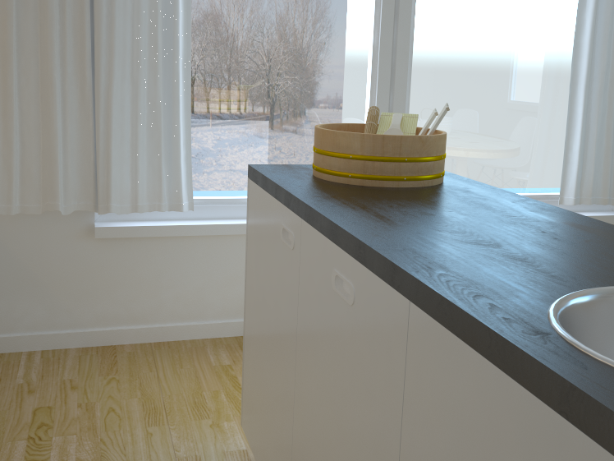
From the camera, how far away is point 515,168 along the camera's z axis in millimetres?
3771

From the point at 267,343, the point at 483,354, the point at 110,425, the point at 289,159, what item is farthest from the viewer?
the point at 289,159

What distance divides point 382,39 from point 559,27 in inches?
39.4

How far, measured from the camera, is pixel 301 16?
10.8 ft

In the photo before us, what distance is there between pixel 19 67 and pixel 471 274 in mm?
2337

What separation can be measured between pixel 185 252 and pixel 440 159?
5.33ft

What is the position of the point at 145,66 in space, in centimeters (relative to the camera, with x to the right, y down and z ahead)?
(-66, -67, 296)

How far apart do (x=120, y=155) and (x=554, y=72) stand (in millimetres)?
2241

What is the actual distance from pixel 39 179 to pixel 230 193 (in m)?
0.83

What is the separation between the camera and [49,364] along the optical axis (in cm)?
305

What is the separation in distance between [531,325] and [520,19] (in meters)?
3.05

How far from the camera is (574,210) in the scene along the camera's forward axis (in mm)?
3895

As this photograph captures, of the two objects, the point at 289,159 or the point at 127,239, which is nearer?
the point at 127,239

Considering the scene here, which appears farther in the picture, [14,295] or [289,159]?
[289,159]

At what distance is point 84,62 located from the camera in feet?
9.50

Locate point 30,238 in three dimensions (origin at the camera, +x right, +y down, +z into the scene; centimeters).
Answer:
(-115, 3, 308)

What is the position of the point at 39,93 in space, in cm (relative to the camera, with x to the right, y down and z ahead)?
(-106, -55, 290)

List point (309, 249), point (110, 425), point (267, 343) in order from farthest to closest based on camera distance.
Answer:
point (110, 425)
point (267, 343)
point (309, 249)

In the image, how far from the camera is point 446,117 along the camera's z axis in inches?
141

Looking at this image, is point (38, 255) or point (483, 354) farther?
point (38, 255)

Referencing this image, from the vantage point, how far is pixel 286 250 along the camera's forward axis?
1.80 metres

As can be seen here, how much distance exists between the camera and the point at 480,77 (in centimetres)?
360

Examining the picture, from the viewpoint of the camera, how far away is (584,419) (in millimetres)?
719
